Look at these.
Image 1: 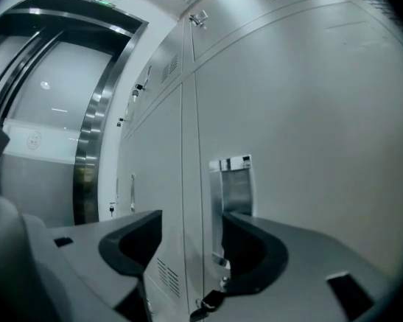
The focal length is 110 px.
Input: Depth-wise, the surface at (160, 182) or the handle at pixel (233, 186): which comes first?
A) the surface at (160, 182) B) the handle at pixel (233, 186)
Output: B)
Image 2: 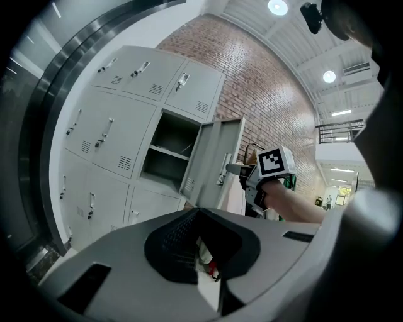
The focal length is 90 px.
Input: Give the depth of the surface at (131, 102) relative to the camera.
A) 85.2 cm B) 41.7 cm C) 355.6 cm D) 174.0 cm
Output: B)
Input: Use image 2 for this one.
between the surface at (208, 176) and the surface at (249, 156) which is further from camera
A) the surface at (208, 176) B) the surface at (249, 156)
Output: B)
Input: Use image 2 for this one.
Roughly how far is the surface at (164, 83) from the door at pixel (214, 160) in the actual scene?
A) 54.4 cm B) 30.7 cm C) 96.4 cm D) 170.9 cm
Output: A)
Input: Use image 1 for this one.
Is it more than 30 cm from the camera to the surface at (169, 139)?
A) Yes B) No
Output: B)
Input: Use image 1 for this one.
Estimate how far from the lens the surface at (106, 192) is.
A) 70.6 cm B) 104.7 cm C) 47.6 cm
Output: C)
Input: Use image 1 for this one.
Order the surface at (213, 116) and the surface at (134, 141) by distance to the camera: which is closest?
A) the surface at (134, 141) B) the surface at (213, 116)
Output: B)
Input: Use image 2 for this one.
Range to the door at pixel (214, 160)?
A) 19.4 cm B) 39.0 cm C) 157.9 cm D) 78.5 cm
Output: B)
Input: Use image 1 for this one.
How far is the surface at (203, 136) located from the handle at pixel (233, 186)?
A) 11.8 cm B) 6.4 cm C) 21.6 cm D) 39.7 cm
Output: B)
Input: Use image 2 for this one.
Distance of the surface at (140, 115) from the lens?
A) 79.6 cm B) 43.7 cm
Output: B)
